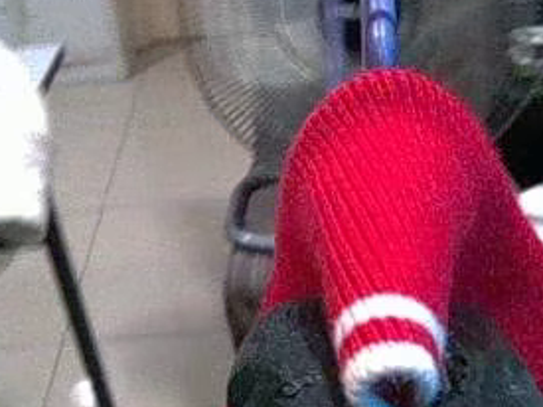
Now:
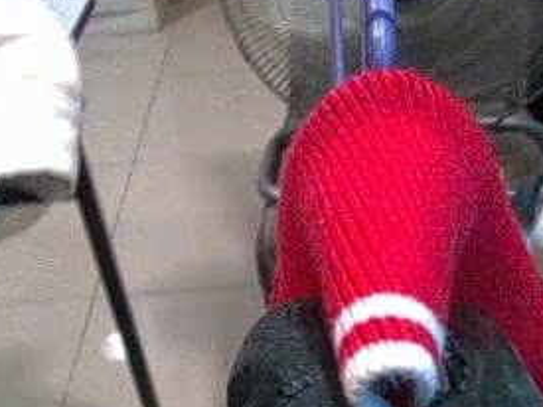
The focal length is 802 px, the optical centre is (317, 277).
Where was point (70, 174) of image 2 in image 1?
[39, 222]
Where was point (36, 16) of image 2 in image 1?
[6, 68]
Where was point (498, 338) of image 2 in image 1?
on the gripper
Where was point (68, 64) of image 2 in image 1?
[37, 114]
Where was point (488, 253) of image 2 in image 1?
on the gripper
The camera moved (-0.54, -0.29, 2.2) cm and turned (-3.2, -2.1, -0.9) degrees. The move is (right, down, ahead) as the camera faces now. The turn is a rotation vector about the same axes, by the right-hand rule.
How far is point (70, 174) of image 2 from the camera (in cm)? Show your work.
In image 1: (39, 222)
Lens distortion: small
Corrected for the turn = (39, 222) rotated by (3.2, 2.1, 0.9) degrees = (71, 174)
Disparity in x = 71 - 70 = 1 px, too small to triangulate
Depth by eye ≈ 58.8 cm
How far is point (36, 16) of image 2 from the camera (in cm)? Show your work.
In image 1: (6, 68)
Lens distortion: small
Corrected for the turn = (6, 68) rotated by (3.2, 2.1, 0.9) degrees = (38, 18)
Disparity in x = 38 - 36 = 2 px, too small to triangulate
Depth by eye ≈ 83.7 cm
